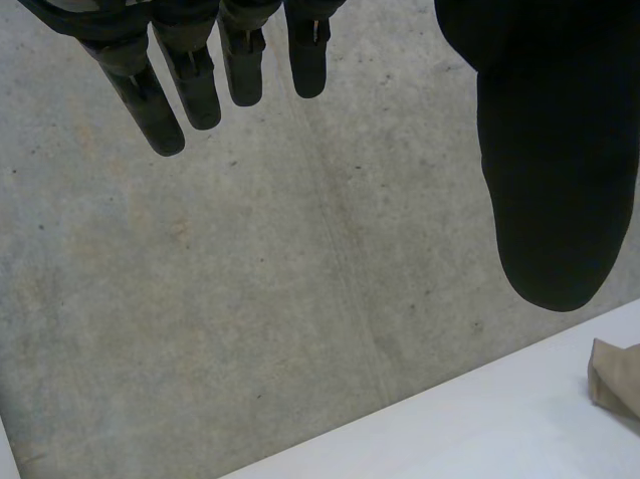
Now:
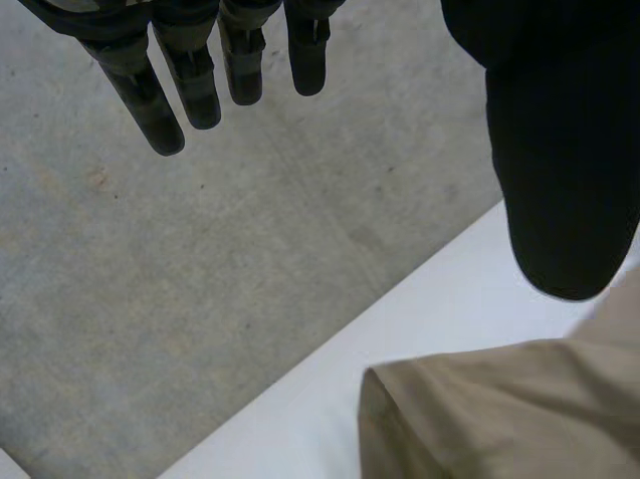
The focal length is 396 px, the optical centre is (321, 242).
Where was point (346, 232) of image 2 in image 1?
[372, 337]
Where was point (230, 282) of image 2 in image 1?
[257, 351]
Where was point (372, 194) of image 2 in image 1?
[405, 309]
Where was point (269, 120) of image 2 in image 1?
[336, 220]
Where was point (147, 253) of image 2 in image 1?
[196, 303]
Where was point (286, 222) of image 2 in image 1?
[323, 312]
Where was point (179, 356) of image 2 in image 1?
[189, 405]
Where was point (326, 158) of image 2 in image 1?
[374, 266]
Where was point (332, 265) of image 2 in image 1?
[350, 363]
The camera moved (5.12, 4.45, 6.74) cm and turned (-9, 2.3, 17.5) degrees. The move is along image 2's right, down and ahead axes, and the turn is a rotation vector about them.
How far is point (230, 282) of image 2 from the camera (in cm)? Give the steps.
In image 1: (257, 351)
Lens distortion: small
With the camera's turn undone = (257, 351) rotated by (9, -2.3, -17.5) degrees = (269, 304)
Shift in x = 269 − 230 = 39 px
Pixels from centre = 269 − 321 = -52 px
Depth = (focal length × move right − pixels from centre × move ahead) ÷ shift = (396 × 5.12 − (-52) × 6.74) ÷ 39 = (2027.52 − (-350.48)) ÷ 39 = 2378 ÷ 39 = 61.0 cm
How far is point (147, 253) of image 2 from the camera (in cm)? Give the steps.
In image 1: (196, 303)
Lens distortion: small
With the camera's turn undone = (196, 303) rotated by (9, -2.3, -17.5) degrees = (196, 278)
Shift in x = 196 − 147 = 49 px
Pixels from centre = 196 − 321 = -125 px
Depth = (focal length × move right − pixels from centre × move ahead) ÷ shift = (396 × 5.12 − (-125) × 6.74) ÷ 49 = (2027.52 − (-842.5)) ÷ 49 = 2870.02 ÷ 49 = 58.6 cm
